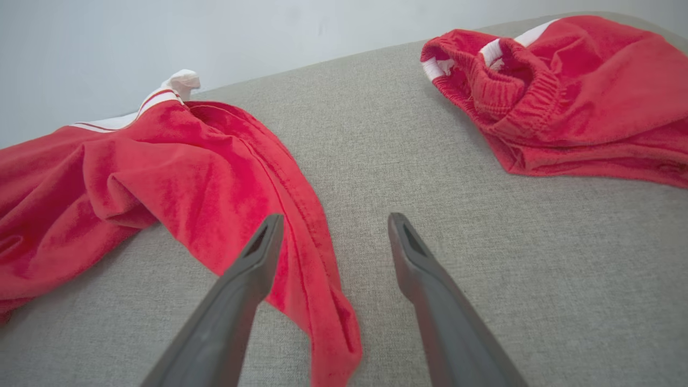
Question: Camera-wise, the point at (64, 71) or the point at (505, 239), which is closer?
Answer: In the comparison between the point at (64, 71) and the point at (505, 239), the closer to the camera is the point at (505, 239).

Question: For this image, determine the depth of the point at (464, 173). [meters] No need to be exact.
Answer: The estimated depth of the point at (464, 173) from the camera is 0.17 m.

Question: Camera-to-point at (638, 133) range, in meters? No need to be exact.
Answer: The depth of the point at (638, 133) is 0.13 m.

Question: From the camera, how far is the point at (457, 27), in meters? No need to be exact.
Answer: In camera coordinates, the point at (457, 27) has a depth of 0.47 m.

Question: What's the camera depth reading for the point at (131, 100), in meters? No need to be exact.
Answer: The camera is separated from the point at (131, 100) by 0.60 m.

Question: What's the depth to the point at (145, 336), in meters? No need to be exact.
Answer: The camera is separated from the point at (145, 336) by 0.16 m.

